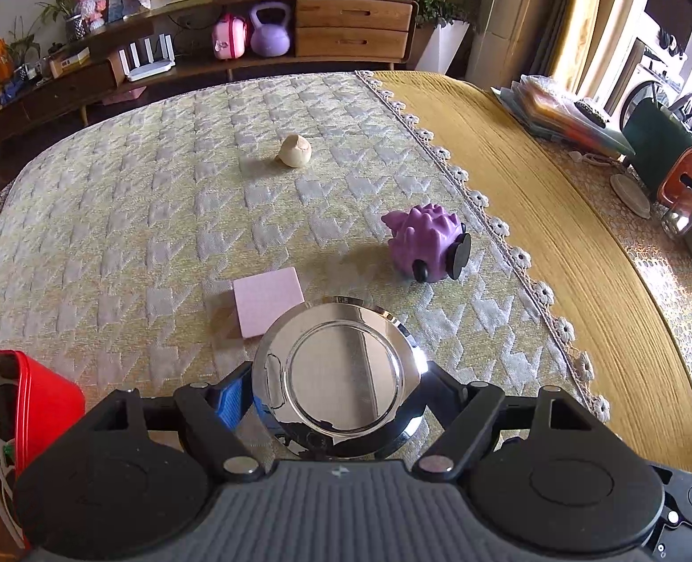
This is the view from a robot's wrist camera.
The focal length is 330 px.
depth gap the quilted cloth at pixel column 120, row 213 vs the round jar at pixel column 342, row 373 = 12.4 centimetres
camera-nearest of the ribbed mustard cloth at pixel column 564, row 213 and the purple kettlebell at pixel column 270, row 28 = The ribbed mustard cloth
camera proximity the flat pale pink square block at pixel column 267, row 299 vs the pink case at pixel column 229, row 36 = The flat pale pink square block
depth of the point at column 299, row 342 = 12.7 centimetres
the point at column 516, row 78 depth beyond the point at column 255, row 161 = 101.9 centimetres
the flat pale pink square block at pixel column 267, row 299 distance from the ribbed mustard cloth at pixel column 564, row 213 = 31.2 centimetres
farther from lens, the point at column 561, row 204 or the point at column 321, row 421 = The point at column 561, row 204
